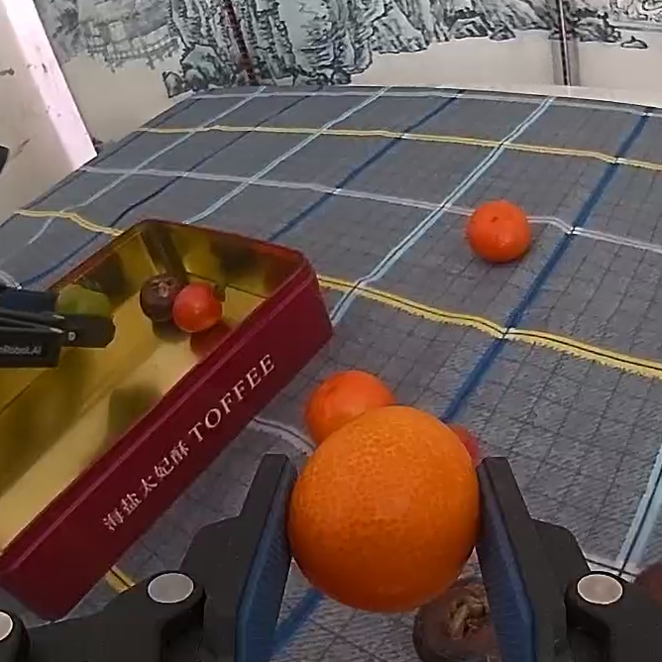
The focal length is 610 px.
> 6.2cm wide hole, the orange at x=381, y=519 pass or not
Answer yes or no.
Yes.
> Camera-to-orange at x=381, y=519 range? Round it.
Looks like 10cm.
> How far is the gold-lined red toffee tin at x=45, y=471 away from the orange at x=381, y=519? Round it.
Straight line: 29cm.
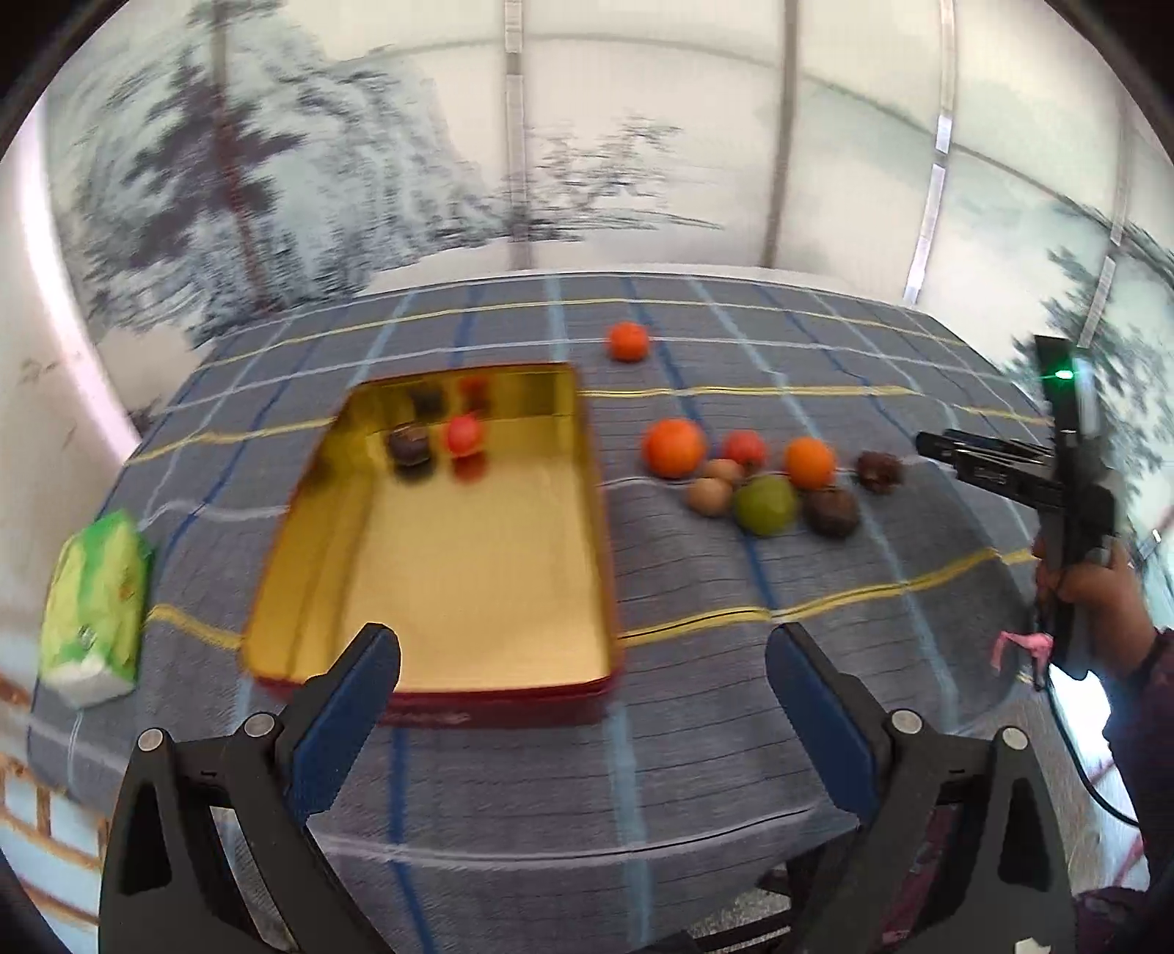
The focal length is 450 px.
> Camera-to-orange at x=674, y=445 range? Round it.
Looks like 29cm.
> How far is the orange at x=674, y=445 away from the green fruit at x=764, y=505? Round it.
Straight line: 7cm.
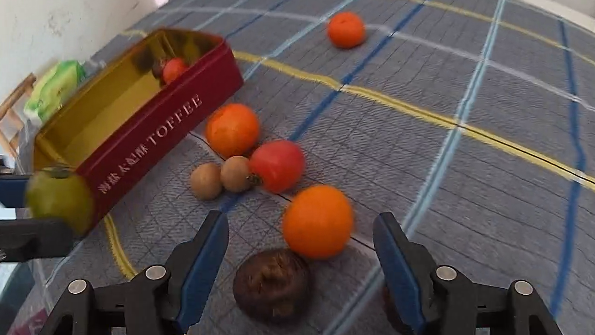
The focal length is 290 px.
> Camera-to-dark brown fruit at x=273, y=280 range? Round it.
Looks like 12cm.
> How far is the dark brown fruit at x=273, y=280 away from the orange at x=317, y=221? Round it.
Straight line: 4cm.
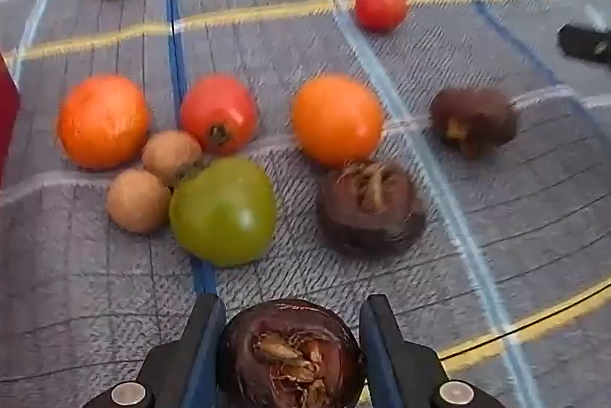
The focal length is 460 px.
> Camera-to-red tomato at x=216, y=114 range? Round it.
Looks like 18cm.
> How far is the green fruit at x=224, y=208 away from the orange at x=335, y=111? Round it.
Straight line: 6cm.
